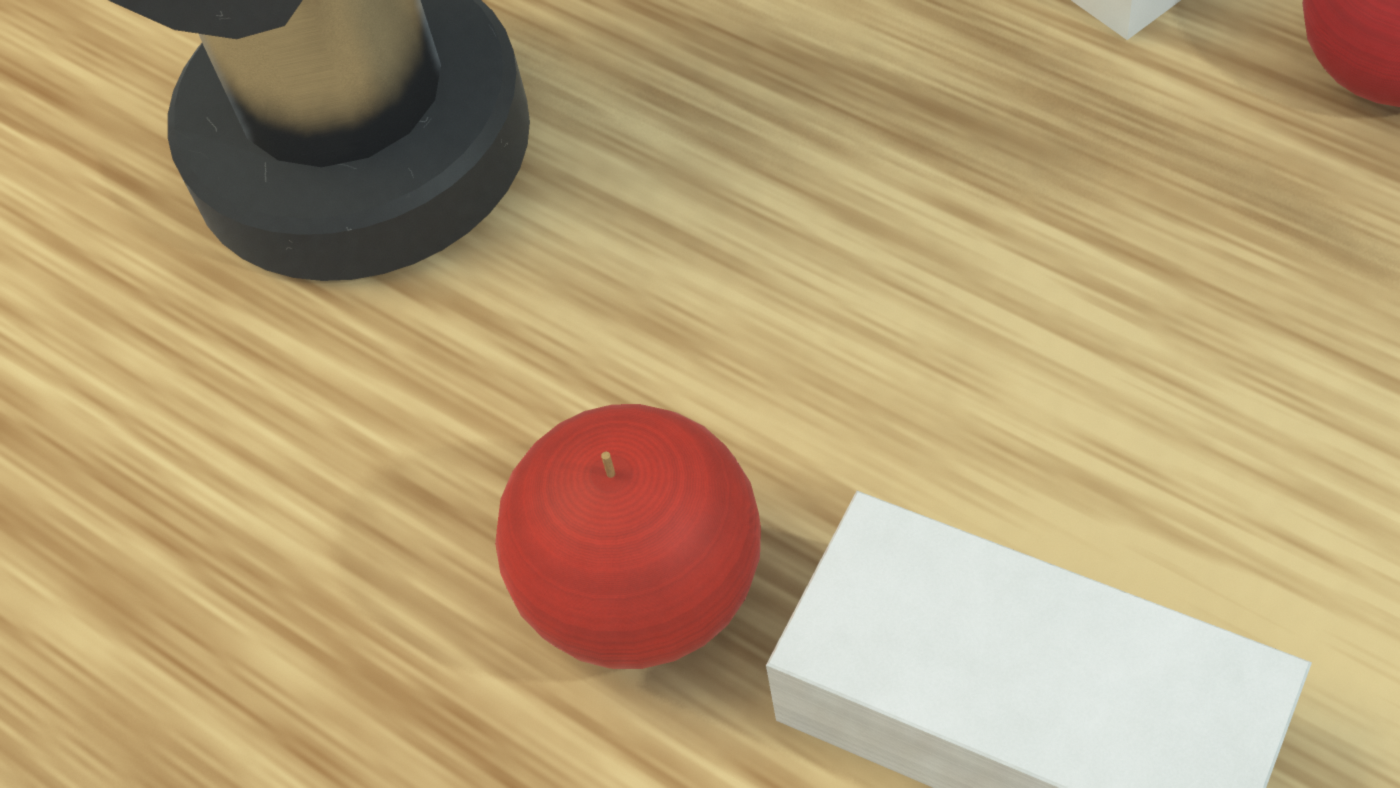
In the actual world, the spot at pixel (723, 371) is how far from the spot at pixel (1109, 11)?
Approximately 8.0 inches.
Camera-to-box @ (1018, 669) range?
Approximately 20.8 inches.
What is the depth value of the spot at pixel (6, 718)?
Approximately 23.6 inches.
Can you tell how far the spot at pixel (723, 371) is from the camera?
Approximately 25.3 inches.
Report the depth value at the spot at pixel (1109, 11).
Approximately 27.5 inches.
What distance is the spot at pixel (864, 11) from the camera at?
Approximately 28.5 inches.
